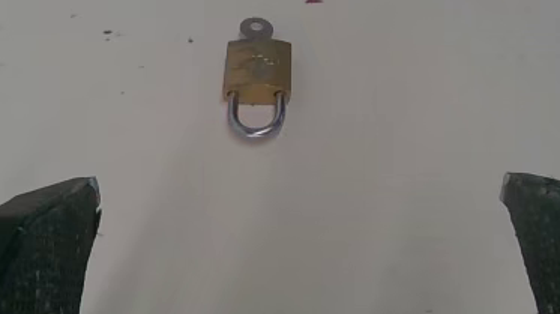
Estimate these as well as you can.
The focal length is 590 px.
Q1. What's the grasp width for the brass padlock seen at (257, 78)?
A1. 0.9 in

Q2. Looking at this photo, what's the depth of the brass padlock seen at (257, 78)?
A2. 7.9 in

